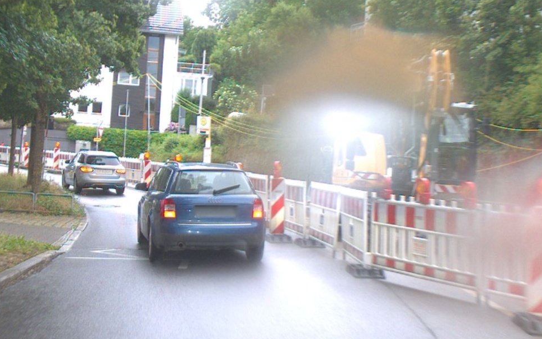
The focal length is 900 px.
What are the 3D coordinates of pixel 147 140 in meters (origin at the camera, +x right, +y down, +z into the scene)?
(-9.55, -2.15, 69.81)

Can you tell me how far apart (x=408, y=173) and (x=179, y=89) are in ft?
188

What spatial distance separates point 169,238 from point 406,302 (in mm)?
3917

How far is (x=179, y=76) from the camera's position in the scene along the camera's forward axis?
7573cm

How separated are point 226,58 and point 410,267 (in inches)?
2614

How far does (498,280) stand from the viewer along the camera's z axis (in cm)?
1037

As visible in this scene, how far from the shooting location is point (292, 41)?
79761 mm

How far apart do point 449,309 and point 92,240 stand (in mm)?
7769

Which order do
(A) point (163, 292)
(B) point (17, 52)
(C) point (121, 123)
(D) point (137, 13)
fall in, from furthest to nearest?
(C) point (121, 123) → (D) point (137, 13) → (B) point (17, 52) → (A) point (163, 292)

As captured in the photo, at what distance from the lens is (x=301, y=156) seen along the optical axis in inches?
1662

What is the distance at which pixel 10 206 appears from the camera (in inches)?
830

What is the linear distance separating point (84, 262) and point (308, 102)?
2658 centimetres

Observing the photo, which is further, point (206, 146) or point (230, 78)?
point (230, 78)

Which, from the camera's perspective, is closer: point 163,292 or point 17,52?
point 163,292

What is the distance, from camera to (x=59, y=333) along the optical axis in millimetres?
7937

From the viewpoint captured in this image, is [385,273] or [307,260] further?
[307,260]

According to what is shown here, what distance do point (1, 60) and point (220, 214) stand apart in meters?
3.53

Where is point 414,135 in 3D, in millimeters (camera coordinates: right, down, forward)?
(3171, -719, 20001)

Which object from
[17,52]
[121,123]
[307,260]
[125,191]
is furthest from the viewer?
[121,123]

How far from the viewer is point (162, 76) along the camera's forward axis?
240 feet

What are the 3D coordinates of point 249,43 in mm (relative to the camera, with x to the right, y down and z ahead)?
(-1823, -10120, 76090)

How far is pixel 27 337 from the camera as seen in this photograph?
25.2ft

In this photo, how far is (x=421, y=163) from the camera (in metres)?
19.9
